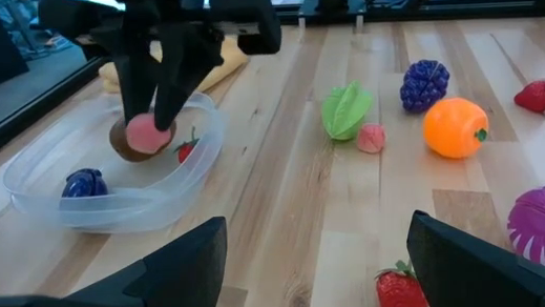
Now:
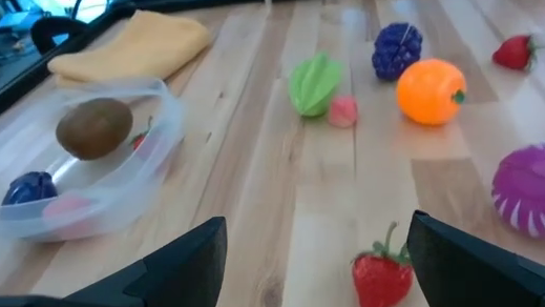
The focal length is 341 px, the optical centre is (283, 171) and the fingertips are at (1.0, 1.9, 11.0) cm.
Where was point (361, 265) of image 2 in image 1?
[385, 281]
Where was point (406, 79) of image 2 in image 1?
[433, 114]
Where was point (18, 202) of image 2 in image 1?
[75, 195]
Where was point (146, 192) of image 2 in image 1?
[187, 197]
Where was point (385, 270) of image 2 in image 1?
[408, 287]
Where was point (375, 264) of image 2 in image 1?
[398, 280]
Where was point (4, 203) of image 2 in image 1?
[63, 195]
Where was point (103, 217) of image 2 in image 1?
[148, 215]
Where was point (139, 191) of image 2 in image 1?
[181, 196]
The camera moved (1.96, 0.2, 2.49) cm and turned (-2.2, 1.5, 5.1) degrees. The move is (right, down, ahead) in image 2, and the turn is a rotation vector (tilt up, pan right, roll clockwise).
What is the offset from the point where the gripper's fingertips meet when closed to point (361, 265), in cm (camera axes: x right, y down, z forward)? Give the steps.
Same point in image 1: (385, 281)
Lens distortion: small
With the camera's turn undone = (385, 281) rotated by (2.2, -1.5, -5.1) degrees = (383, 257)
Shift in x = 383 − 361 = 22 px
Pixels from centre = 383 − 283 = 100 px
Depth = (focal length × move right − pixels from centre × move ahead) / shift = (341 × 1.96 − 100 × 2.49) / 22 = (668.36 − 249) / 22 = 419.36 / 22 = 19.1 cm
Right of the camera = (x − centre x) × depth / focal length = (361 − 283) × 19.1 / 341 = 4.4 cm
Down from the camera = (y − centre y) × depth / focal length = (265 − 171) × 19.1 / 341 = 5.3 cm
From the fingertips = (right, down, depth) − fingertips = (4.4, 5.3, 19.1) − (1.0, 1.9, 11.0) = (3.4, 3.4, 8.1) cm
Would the fingertips close on that exact spot? no
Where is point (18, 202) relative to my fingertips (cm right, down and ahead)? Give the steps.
Same point in image 1: (75, 195)
Lens distortion: small
With the camera's turn undone = (75, 195) rotated by (2.2, -1.5, -5.1) degrees = (66, 201)
Shift in x = 66 − 18 = 48 px
Pixels from centre = 66 − 283 = -217 px
Depth = (focal length × move right − pixels from centre × move ahead) / shift = (341 × 1.96 − (-217) × 2.49) / 48 = (668.36 − (-540.33)) / 48 = 1208.69 / 48 = 25.2 cm
Right of the camera ≈ -19.9 cm
Down from the camera ≈ 2.3 cm
From the fingertips = (right, down, depth) − fingertips = (-19.9, 2.3, 25.2) − (1.0, 1.9, 11.0) = (-20.9, 0.4, 14.2) cm
Would the fingertips close on that exact spot? no
